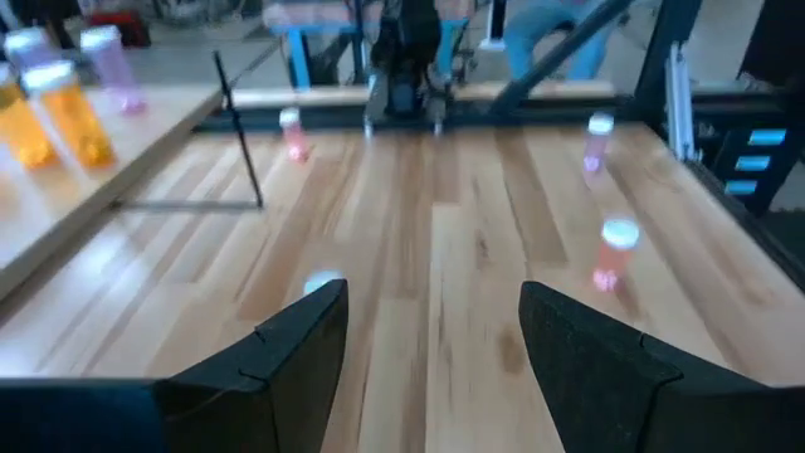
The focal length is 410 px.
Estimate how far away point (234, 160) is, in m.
0.589
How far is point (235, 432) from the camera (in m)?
0.047
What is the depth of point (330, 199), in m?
0.496
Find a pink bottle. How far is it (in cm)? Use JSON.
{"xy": [601, 121], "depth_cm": 48.3}
